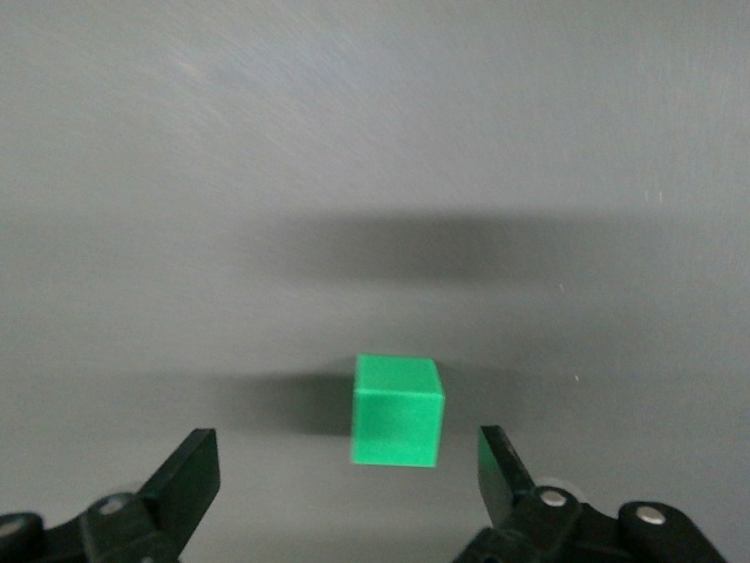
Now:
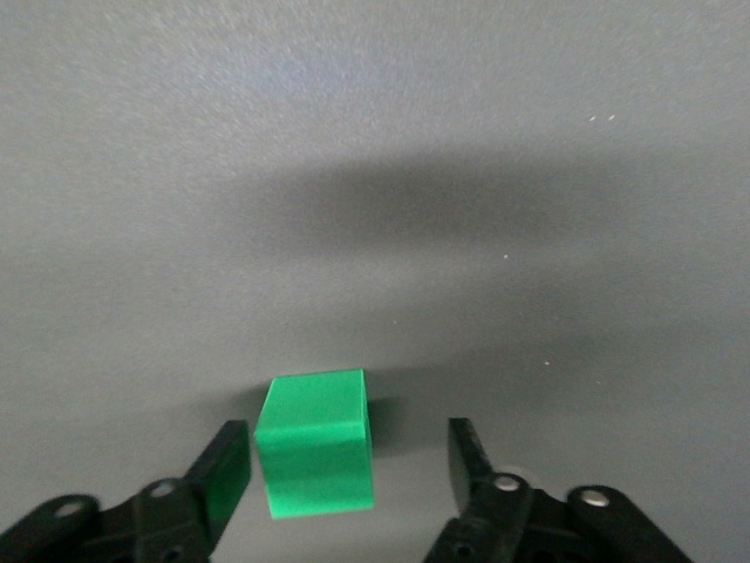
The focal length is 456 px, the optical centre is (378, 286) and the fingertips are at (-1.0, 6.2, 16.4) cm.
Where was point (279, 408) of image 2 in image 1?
[368, 376]
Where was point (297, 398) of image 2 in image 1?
[380, 370]
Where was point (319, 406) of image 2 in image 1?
[399, 379]
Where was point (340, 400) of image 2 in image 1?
[416, 377]
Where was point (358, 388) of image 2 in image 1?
[430, 371]
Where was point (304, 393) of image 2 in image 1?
[385, 368]
